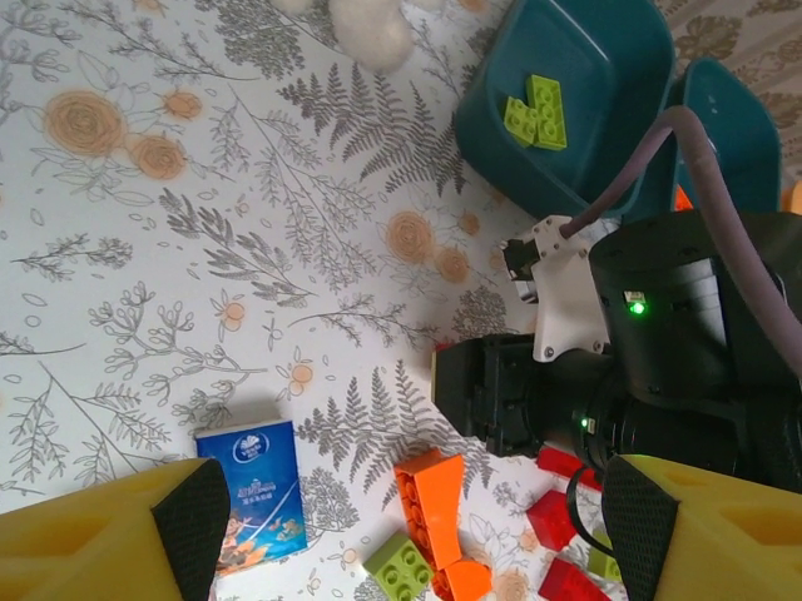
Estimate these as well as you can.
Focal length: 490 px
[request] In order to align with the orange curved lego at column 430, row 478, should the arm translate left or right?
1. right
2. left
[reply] 1
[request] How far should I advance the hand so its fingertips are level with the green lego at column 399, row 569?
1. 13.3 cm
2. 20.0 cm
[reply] 1
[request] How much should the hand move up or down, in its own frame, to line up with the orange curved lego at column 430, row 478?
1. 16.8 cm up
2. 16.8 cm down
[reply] 2
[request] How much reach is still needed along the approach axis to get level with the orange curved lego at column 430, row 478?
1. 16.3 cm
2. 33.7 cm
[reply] 1
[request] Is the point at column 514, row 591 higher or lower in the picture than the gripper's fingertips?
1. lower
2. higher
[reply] 1
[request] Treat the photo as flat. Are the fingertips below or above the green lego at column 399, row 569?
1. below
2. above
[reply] 2
